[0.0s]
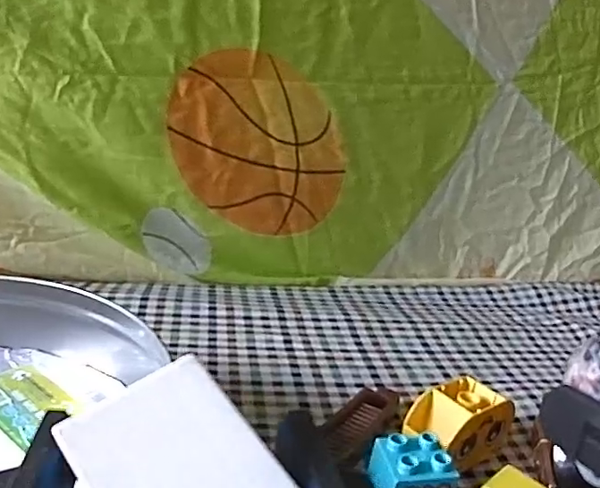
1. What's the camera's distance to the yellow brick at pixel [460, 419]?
Around 253 mm
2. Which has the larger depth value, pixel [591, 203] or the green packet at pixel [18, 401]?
Pixel [591, 203]
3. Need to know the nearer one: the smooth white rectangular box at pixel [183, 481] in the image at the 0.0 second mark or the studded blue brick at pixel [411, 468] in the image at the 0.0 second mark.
The smooth white rectangular box
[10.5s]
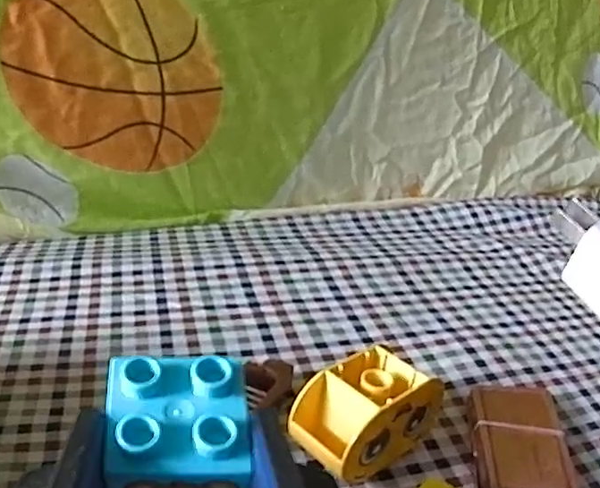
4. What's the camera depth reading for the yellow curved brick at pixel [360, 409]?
Around 192 mm
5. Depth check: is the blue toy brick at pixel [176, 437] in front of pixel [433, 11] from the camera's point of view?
Yes
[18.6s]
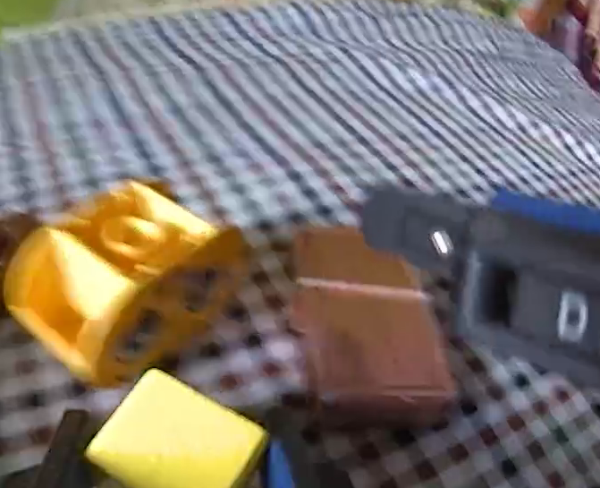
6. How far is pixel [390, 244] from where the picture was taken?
Around 146 mm
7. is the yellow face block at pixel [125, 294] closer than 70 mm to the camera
No
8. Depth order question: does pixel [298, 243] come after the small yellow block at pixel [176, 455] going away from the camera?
Yes
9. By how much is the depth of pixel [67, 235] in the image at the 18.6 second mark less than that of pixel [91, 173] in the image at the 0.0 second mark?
298 mm
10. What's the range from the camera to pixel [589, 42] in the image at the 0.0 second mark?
Around 499 mm
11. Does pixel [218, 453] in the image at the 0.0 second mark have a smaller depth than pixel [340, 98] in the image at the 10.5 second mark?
Yes
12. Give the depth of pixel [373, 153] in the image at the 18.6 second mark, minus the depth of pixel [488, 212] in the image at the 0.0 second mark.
-261 mm
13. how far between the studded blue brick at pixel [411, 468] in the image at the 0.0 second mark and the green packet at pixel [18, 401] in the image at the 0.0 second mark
Around 183 mm
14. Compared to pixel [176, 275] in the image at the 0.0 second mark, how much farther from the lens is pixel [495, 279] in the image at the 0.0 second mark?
Around 76 mm
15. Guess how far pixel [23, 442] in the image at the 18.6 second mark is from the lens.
Around 125 mm
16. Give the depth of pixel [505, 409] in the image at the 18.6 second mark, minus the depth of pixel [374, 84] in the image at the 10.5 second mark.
-262 mm
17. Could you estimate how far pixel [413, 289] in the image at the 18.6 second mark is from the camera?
Around 176 mm
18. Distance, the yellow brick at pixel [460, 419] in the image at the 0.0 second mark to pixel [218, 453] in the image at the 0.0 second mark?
Around 196 mm
